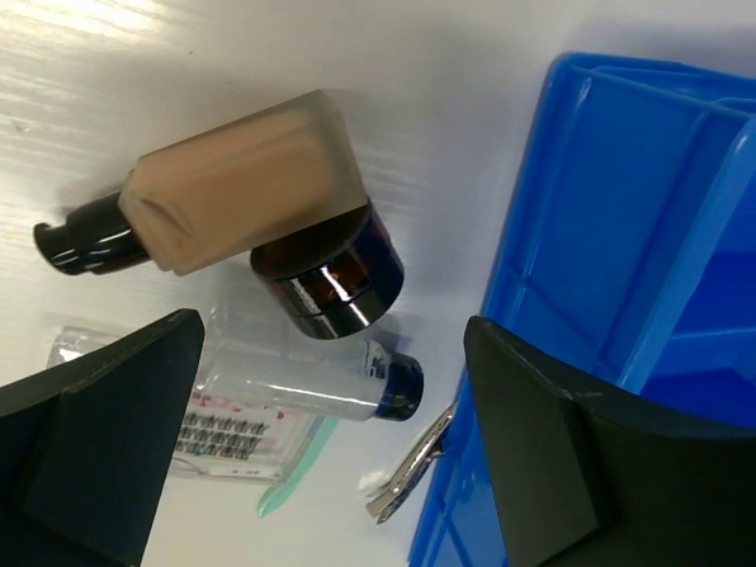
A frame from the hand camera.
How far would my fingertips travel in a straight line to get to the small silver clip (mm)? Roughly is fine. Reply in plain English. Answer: Right now, the small silver clip is 157 mm from the gripper tips.
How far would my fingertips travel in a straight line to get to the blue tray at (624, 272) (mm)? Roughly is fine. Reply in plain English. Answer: Right now, the blue tray is 91 mm from the gripper tips.
